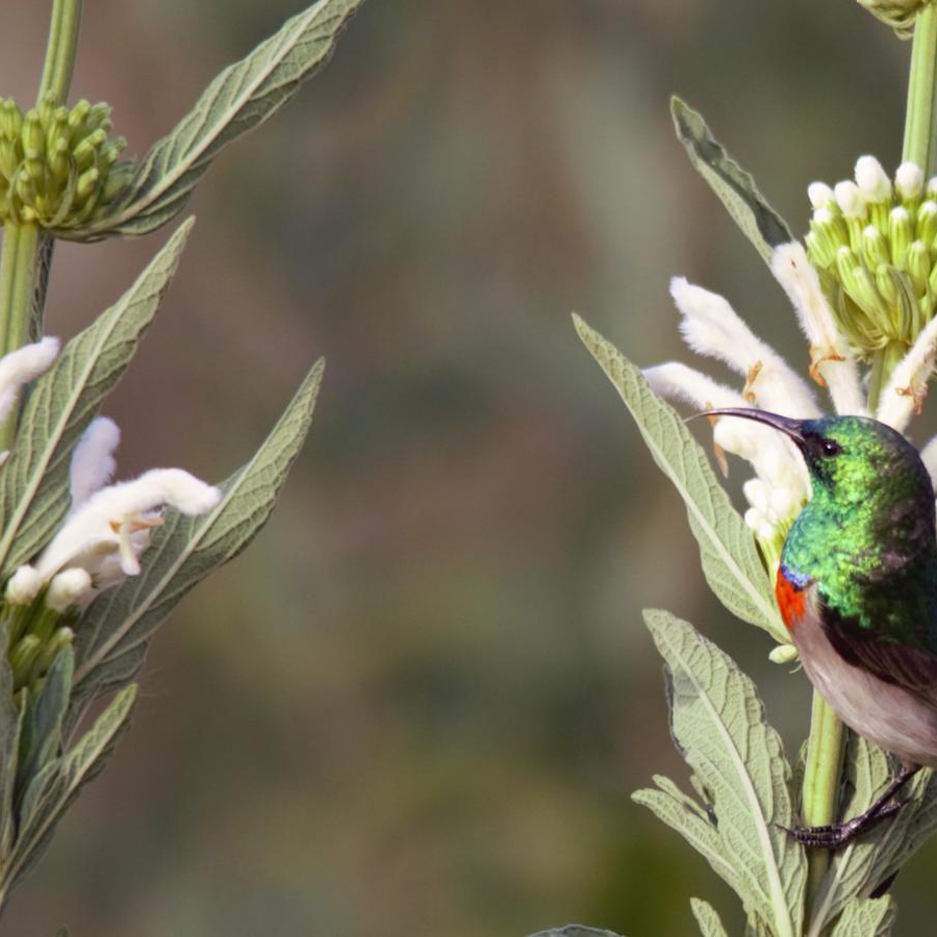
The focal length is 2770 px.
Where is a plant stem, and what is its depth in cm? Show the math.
Position in the image: (920, 155)
Endpoints: (808, 898), (933, 11)
Apparent size = √((933 − 808)² + (898 − 11)²) = 896 px
Actual size ≈ 16.0 cm
Distance from the camera = focal length × actual size / apparent size = 2770 × 16.0 / 896 = 49.5 cm
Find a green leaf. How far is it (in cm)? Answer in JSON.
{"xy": [66, 419], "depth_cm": 47.3}
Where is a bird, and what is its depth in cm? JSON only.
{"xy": [917, 636], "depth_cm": 51.6}
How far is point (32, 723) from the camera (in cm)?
47.1
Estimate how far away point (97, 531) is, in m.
0.495
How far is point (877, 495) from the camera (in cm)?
49.7
